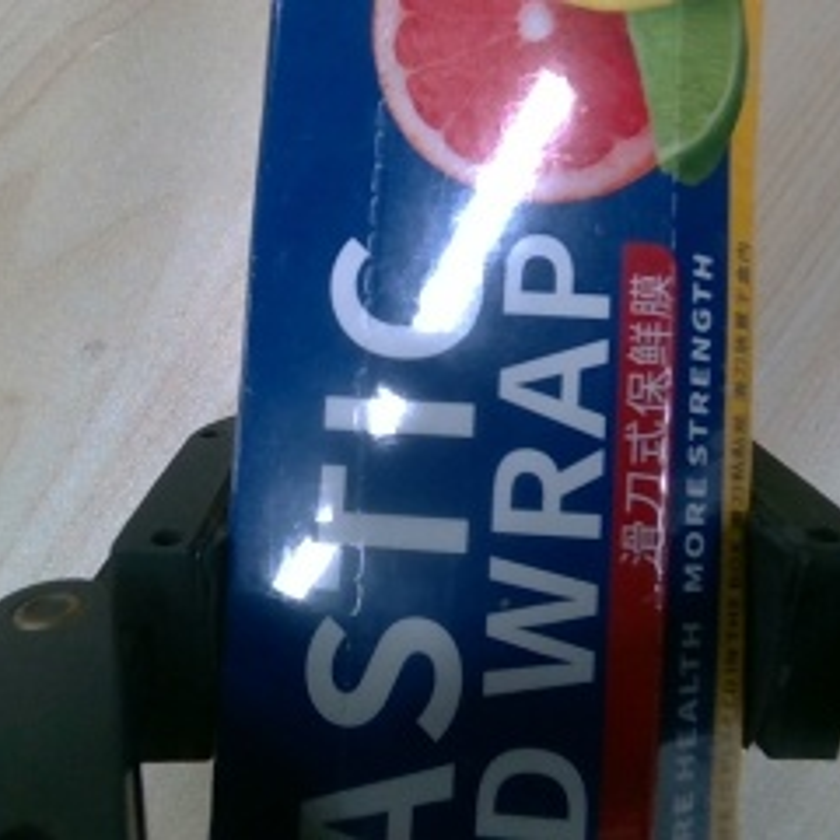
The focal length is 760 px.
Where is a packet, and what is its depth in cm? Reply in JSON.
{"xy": [484, 600], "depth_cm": 6.7}
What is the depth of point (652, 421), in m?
0.07
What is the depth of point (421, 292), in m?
0.07
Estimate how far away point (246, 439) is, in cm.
7.0
